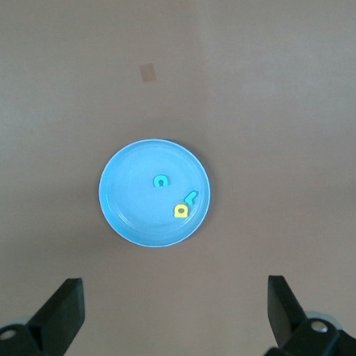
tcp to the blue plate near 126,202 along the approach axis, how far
40.8 centimeters
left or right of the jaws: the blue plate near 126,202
Left
